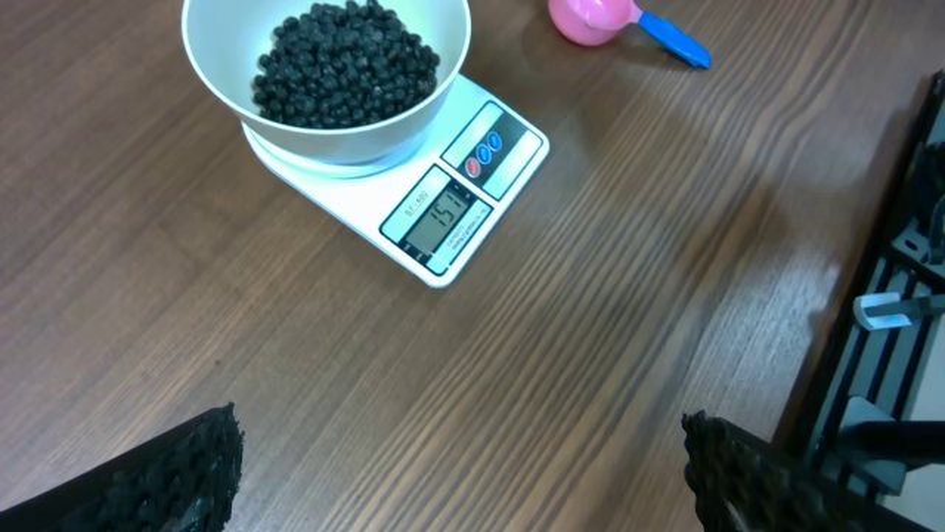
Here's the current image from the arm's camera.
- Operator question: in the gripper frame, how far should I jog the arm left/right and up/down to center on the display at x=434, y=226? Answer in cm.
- Left 2.8 cm and down 5.0 cm.
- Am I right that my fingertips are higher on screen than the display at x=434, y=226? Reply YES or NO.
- NO.
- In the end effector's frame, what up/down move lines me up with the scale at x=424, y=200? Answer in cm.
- Down 3.4 cm.
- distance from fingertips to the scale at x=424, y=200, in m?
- About 0.260 m.
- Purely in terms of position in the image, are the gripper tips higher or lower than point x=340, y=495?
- Higher.
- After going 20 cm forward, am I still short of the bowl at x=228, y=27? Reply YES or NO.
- YES.
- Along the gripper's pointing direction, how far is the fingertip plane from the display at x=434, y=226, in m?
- About 0.245 m.
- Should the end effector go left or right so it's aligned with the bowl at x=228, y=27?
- Left.
